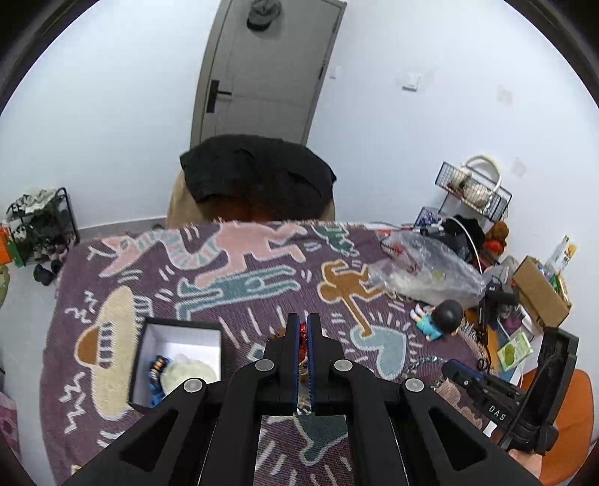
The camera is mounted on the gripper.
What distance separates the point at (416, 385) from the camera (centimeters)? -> 6.3 centimetres
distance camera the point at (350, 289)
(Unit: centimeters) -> 44.9 centimetres
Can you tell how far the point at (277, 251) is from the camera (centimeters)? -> 49.0 centimetres
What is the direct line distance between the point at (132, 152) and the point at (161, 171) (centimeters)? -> 27.7 centimetres
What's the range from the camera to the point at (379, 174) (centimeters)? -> 110.6 centimetres
